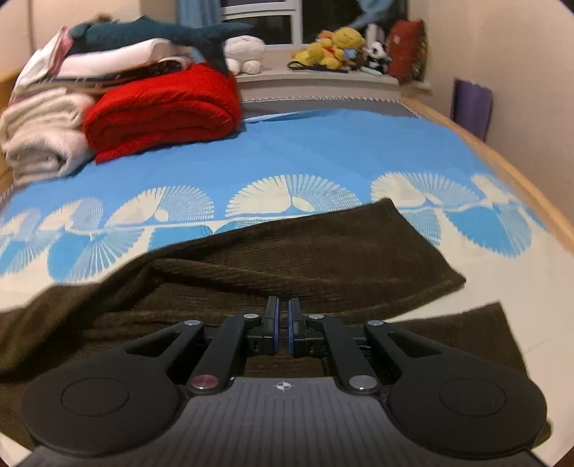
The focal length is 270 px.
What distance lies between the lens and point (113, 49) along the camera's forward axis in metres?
0.65

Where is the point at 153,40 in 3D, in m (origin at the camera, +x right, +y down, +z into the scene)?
(-0.447, -0.683, 0.629)

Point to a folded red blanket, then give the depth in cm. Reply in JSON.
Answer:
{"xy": [161, 107], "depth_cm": 67.5}

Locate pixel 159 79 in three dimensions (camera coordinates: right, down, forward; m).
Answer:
(-0.407, -0.522, 0.676)

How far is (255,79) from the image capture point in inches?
42.57

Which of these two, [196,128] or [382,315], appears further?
[196,128]

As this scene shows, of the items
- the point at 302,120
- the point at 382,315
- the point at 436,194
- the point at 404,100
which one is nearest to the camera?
the point at 382,315

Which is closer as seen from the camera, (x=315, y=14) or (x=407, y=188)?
(x=407, y=188)

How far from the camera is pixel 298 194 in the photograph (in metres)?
0.55

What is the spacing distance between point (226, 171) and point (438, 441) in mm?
664

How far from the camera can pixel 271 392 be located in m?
0.06

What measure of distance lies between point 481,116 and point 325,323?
1316 mm

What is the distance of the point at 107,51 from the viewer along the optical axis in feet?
2.08

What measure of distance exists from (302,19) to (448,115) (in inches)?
50.09

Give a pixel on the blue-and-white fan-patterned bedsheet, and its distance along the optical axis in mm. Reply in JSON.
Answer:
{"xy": [323, 151], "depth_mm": 696}

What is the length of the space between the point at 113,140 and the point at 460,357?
1005 mm

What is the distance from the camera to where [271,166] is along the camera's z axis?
645mm

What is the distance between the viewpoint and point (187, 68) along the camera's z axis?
73.1 centimetres

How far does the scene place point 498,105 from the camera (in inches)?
31.77
